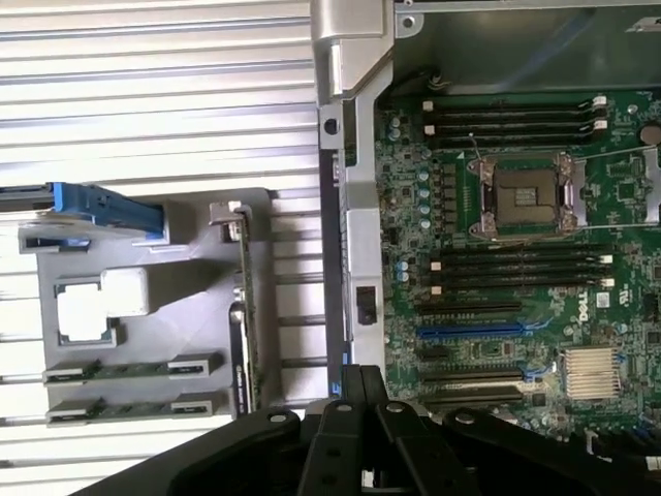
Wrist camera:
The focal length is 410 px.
The depth of the counter near (154, 102) is 38 centimeters.
The camera is separated from the tray near (186, 309) by 37 centimeters.
Measured point to point, the tray near (186, 309) and the spot at (32, 407) are 18 centimeters apart.
